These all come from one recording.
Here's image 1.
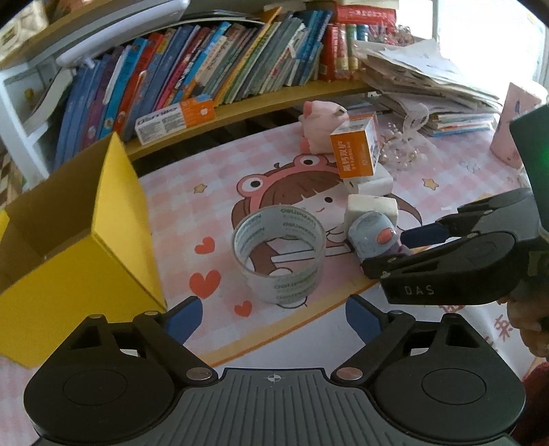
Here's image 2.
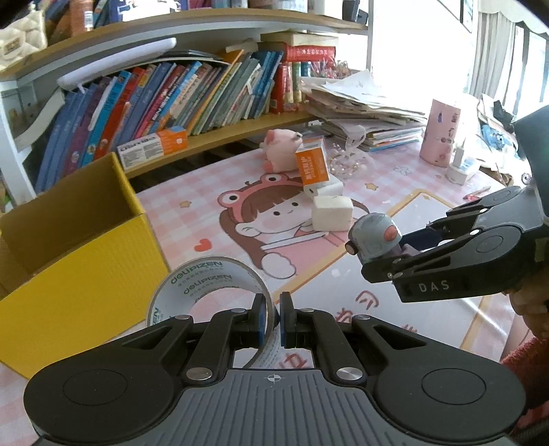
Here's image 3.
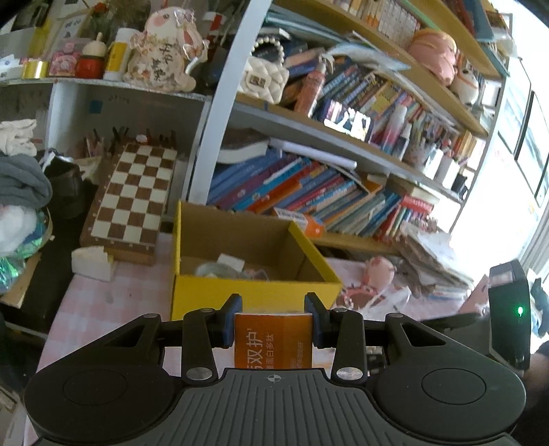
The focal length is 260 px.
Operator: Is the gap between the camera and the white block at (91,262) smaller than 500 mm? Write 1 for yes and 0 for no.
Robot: 1
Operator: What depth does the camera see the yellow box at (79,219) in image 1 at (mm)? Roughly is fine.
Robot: 315 mm
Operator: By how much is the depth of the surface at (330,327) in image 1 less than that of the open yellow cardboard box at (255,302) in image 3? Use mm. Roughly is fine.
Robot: 118 mm
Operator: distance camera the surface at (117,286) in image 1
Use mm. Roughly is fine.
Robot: 177 mm
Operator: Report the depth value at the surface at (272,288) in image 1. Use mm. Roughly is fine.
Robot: 207 mm
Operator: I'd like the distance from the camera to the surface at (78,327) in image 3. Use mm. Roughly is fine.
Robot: 260 mm
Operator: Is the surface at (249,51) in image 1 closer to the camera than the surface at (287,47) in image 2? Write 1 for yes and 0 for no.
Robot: 1
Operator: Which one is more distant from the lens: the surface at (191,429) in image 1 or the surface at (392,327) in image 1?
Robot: the surface at (392,327) in image 1
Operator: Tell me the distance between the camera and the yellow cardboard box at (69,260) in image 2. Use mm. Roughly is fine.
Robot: 156 mm
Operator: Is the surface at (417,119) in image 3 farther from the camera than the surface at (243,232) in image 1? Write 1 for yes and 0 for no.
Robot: 1
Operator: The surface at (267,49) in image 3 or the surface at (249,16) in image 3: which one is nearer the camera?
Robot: the surface at (249,16) in image 3
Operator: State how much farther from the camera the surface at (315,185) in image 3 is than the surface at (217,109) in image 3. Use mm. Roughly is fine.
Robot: 250 mm
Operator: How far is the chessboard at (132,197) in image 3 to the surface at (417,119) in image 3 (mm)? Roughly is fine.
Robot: 818 mm
